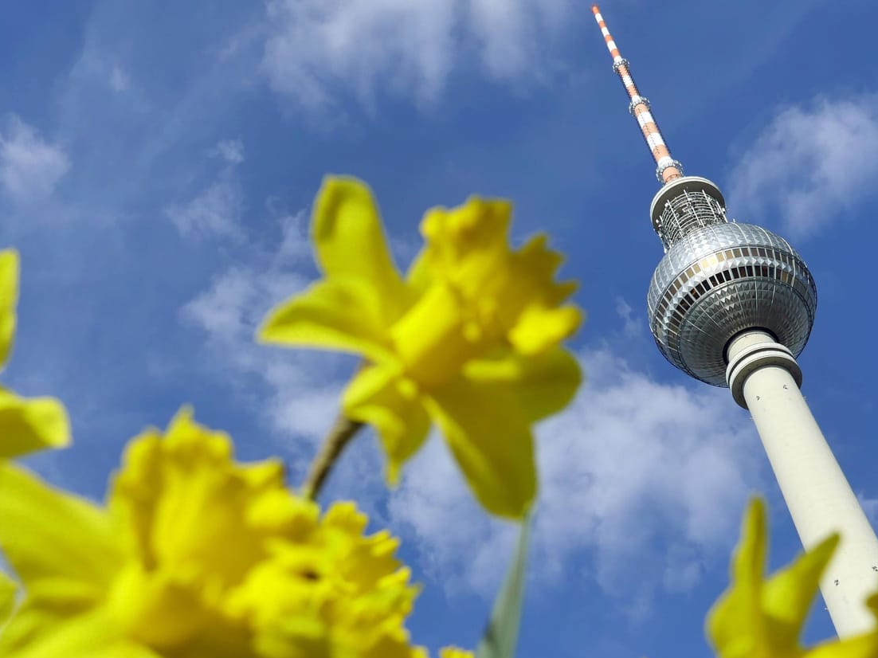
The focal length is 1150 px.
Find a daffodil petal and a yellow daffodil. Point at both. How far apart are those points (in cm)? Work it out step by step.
Daffodil petal: pixel (742, 594), depth ≈ 25.7 cm
Yellow daffodil: pixel (185, 606), depth ≈ 24.3 cm
Gap in the image plane ≈ 12.2 cm
Depth gap = 25.7 - 24.3 = 1.4 cm
Straight-line distance = √(gap in the image plane² + depth gap²) = √(12.2² + 1.4²) = 12.3 cm
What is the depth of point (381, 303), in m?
0.326
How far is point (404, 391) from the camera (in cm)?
30.3
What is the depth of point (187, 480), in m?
0.252
